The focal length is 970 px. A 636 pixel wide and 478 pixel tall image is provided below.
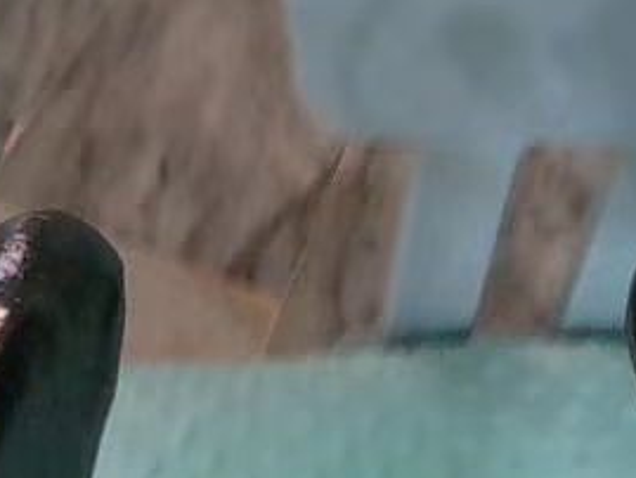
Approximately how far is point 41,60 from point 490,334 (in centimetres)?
67.7

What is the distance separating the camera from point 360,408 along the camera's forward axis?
445 millimetres

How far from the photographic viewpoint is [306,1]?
0.35 metres

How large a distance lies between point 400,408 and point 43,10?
773mm

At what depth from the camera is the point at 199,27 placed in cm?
105.4

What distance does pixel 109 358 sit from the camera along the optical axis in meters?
0.10

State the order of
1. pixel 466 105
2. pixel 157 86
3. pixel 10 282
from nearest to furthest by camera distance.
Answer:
pixel 10 282
pixel 466 105
pixel 157 86

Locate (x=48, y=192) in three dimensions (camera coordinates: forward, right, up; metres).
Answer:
(0.943, -0.265, 0.045)

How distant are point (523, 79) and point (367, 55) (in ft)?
0.21

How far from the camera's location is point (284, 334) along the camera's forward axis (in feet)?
2.90

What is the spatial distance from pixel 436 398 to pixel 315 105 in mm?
152

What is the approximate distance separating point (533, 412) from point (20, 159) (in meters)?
0.67

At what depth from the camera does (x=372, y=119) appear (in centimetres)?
39.2

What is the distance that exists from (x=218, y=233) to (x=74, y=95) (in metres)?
0.23

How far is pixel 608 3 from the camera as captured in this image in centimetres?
35.3

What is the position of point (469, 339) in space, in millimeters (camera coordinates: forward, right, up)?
(506, 79, -53)

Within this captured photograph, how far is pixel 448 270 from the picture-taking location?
18.65 inches

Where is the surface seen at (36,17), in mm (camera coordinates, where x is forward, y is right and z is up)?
(1049, -310, 244)

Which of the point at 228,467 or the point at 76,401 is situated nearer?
the point at 76,401

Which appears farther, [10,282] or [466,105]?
[466,105]

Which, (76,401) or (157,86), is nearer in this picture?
(76,401)

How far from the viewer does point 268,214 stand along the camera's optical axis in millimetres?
943

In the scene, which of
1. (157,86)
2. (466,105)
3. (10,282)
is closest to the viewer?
(10,282)
